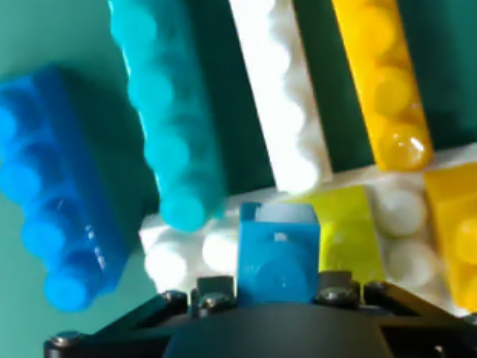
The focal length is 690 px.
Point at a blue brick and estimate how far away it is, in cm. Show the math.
Location: (25, 123)
Edge pixels: (9, 81), (94, 298)
Apparent size = sqrt((94 - 9)^2 + (298 - 81)^2) = 233 px
True size ≈ 12.0 cm
Distance from the camera = focal length * true size / apparent size = 690 * 12.0 / 233 = 35.5 cm
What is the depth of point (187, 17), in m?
0.374
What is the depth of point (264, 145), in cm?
40.2
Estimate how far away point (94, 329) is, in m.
0.435
